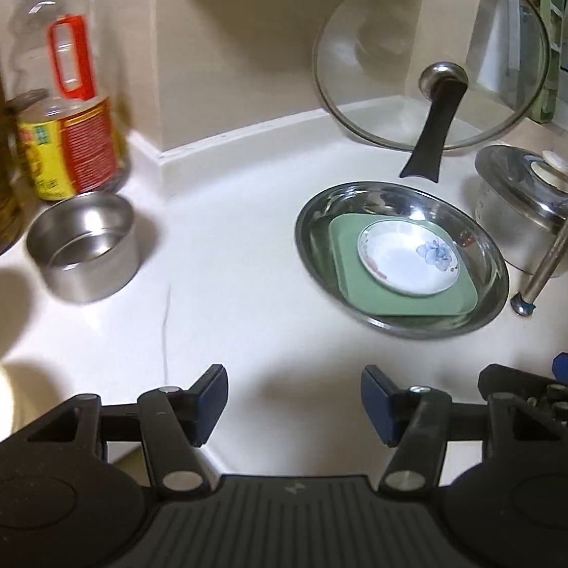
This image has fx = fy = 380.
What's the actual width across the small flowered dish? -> 4 inches.
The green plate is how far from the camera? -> 13 inches.
